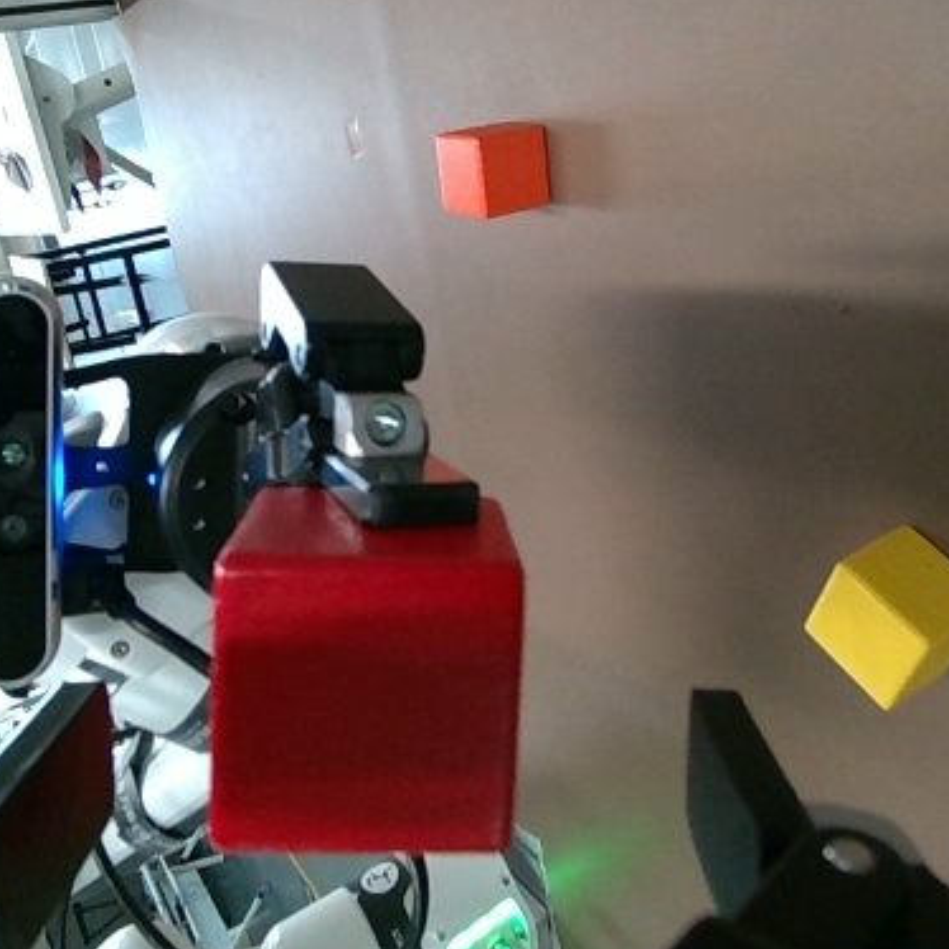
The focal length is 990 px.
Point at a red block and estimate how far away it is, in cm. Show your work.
Pixel: (364, 691)
Endpoints: (365, 852), (368, 529)
Size in pixels = √((368 - 365)² + (852 - 529)²) = 323 px
Physical size ≈ 5.9 cm
Distance from the camera = focal length · physical size / size in pixels = 990 · 5.9 / 323 = 18.1 cm
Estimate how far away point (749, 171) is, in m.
0.461
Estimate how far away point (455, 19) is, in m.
0.640
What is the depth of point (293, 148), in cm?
93.8
